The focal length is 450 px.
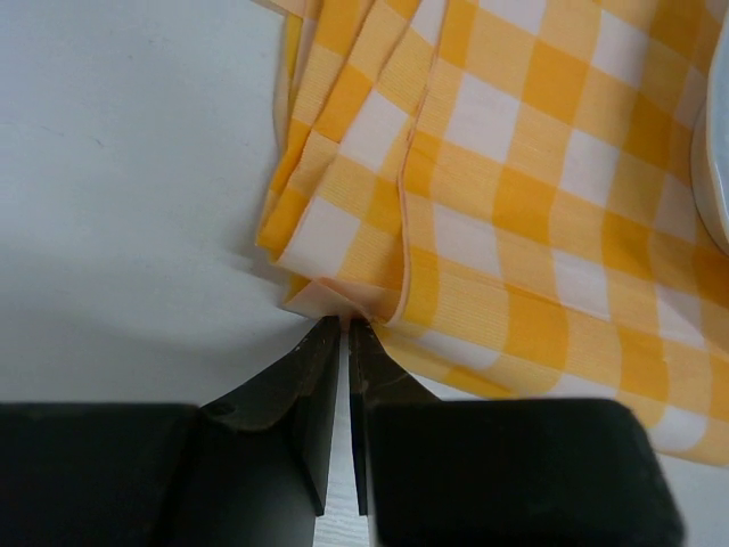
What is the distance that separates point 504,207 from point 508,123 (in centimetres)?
3.1

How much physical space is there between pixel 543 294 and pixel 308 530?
112mm

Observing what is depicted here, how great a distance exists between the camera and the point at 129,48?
0.137 m

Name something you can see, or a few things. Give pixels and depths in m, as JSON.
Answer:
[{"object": "checked cloth", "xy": [513, 205], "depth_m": 0.166}]

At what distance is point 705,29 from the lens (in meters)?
0.188

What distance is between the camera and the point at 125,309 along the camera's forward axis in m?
0.135

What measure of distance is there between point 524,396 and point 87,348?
5.58 inches

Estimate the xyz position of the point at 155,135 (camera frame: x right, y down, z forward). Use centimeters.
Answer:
(-6.6, -4.5, 13.8)

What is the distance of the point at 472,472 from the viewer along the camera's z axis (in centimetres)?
3.1

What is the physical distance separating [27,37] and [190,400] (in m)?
0.118

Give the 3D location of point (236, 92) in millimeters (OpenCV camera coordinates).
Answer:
(-43, -61, 145)

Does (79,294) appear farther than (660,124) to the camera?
No

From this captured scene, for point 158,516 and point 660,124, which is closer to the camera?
point 158,516

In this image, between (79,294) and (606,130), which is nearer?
(79,294)

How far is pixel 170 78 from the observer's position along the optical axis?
140 mm

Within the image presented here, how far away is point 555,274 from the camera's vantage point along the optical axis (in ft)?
0.538

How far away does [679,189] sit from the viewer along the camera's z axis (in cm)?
18.8

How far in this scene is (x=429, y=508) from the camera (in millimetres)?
33
